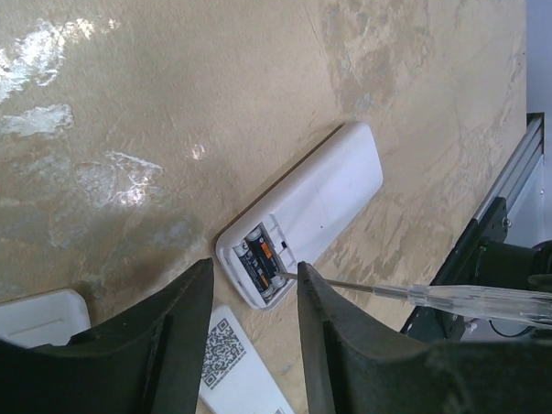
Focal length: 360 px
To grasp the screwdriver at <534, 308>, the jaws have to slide right.
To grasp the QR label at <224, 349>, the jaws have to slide left.
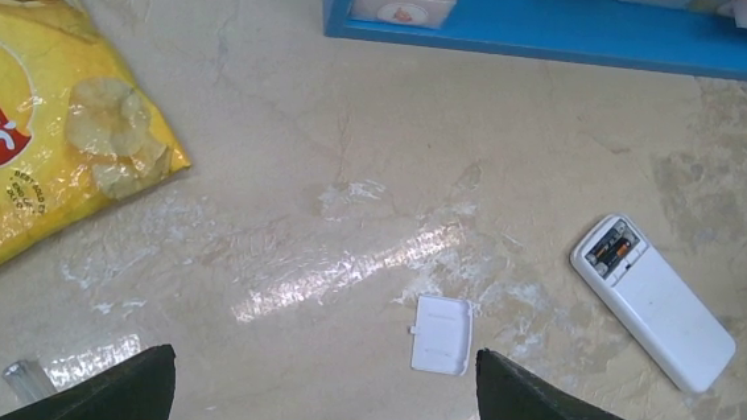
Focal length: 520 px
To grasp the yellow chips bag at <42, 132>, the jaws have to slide left.
